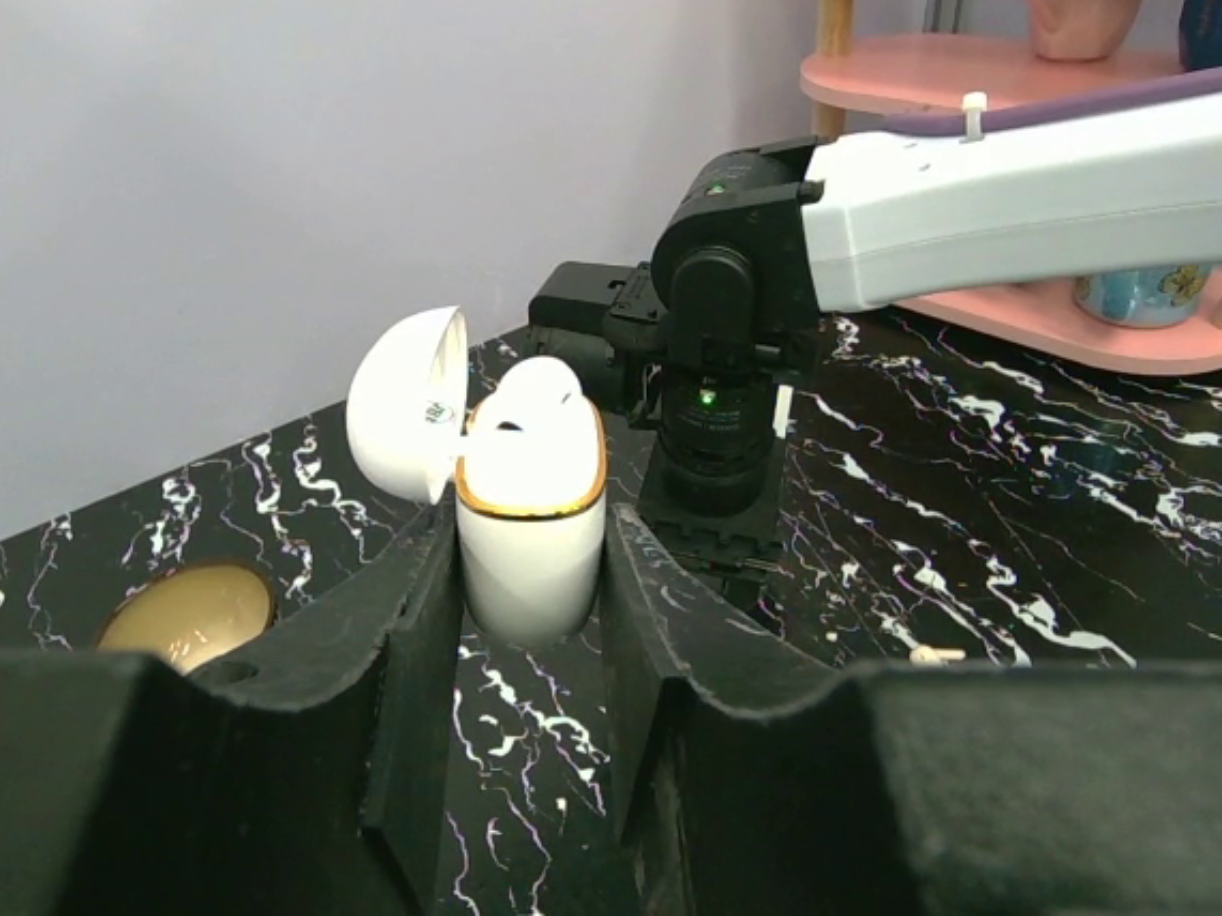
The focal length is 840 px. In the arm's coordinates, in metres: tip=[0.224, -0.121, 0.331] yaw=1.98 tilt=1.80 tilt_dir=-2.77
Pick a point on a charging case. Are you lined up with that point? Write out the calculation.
Charging case: pixel (525, 465)
Going straight down, the gripper lands at: (529, 518)
Offset right in the image ≈ 0.004 m
Offset up in the image ≈ -0.017 m (measured parallel to the ground, though from here the point appears above the landing spot)
Image right, in the arm's axes = (cos(yaw), sin(yaw)) = (cos(1.98), sin(1.98)) = (-0.398, 0.917)
Image up, in the arm's axes = (-sin(yaw), cos(yaw)) = (-0.917, -0.398)
Move = offset right × image right + offset up × image up = 0.004 × (-0.398, 0.917) + (-0.017) × (-0.917, -0.398) = (0.014, 0.010) m
Target = tip + move = (0.224, -0.121) + (0.014, 0.010) = (0.238, -0.111) m
Distance to move = √(0.014² + 0.010²) = 0.017 m
Lined up (within 0.02 m)? 0.017 < 0.02, so yes
